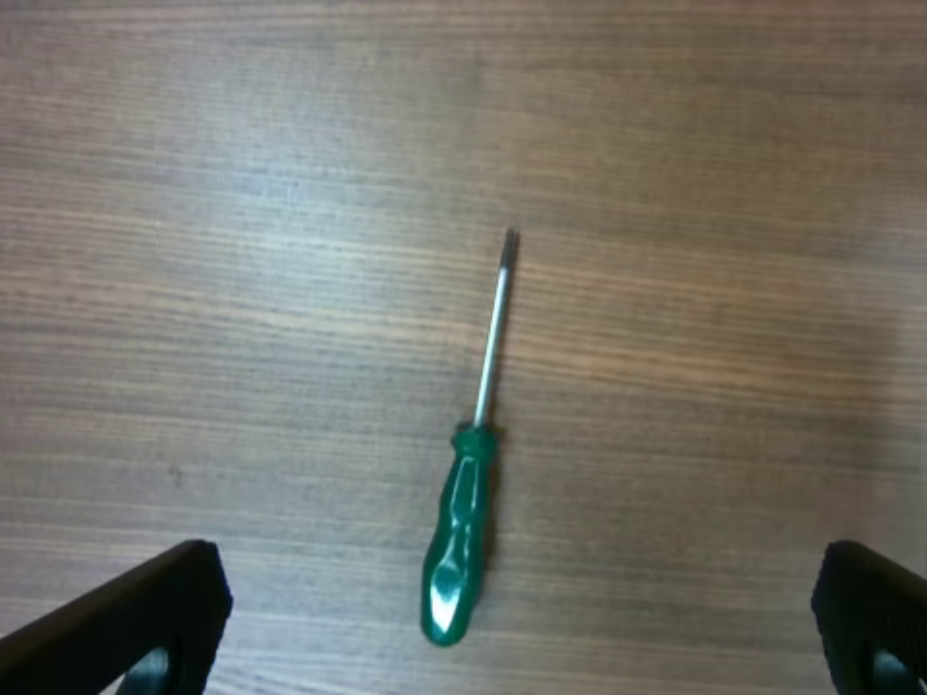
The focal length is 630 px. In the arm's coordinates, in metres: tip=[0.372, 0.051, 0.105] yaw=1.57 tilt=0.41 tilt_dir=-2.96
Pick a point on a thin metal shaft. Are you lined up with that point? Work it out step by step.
Thin metal shaft: pixel (510, 238)
Going straight down, the gripper lands at: (551, 432)
Offset right in the picture ≈ -0.014 m
Offset up in the picture ≈ 0.064 m
Picture right, in the arm's axes = (cos(yaw), sin(yaw)) = (cos(1.57), sin(1.57)) = (0.001, 1.000)
Picture up, in the arm's axes = (-sin(yaw), cos(yaw)) = (-1.000, 0.001)
Move = offset right × picture right + offset up × picture up = -0.014 × (0.001, 1.000) + 0.064 × (-1.000, 0.001) = (-0.064, -0.014) m
New position = tip + move = (0.372, 0.051) + (-0.064, -0.014) = (0.308, 0.037) m
Length of the move = √((-0.064)² + (-0.014)²) = 0.066 m
Lined up (within 0.02 m)? 0.066 ≥ 0.02, so no
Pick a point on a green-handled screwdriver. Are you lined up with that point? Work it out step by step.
Green-handled screwdriver: pixel (454, 553)
Going straight down, the gripper lands at: (551, 432)
Offset right in the picture ≈ -0.030 m
Offset up in the picture ≈ -0.036 m
Picture right, in the arm's axes = (cos(yaw), sin(yaw)) = (cos(1.57), sin(1.57)) = (0.001, 1.000)
Picture up, in the arm's axes = (-sin(yaw), cos(yaw)) = (-1.000, 0.001)
Move = offset right × picture right + offset up × picture up = -0.030 × (0.001, 1.000) + (-0.036) × (-1.000, 0.001) = (0.036, -0.030) m
New position = tip + move = (0.372, 0.051) + (0.036, -0.030) = (0.408, 0.021) m
Length of the move = √(0.036² + (-0.030)²) = 0.047 m
Lined up (within 0.02 m)? 0.047 ≥ 0.02, so no
